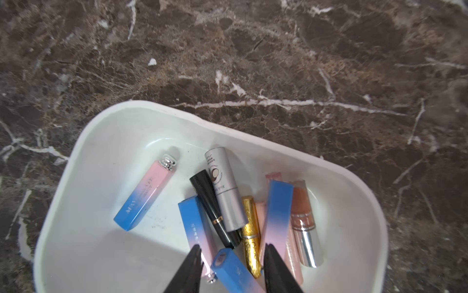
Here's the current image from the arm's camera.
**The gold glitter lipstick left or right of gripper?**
right

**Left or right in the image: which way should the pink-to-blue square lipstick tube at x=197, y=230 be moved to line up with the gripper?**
right

